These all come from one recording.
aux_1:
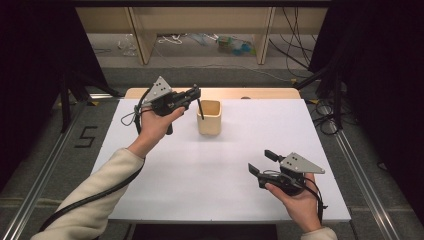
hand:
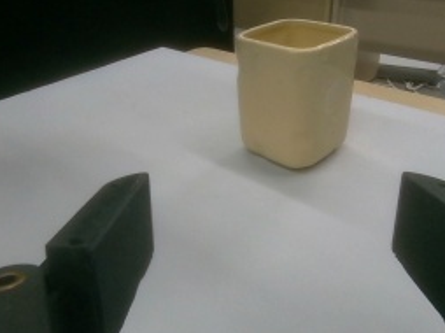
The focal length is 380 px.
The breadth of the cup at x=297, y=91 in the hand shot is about 97 mm.
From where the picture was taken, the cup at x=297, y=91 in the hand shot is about 294 mm away.
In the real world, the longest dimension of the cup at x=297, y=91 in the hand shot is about 140 mm.
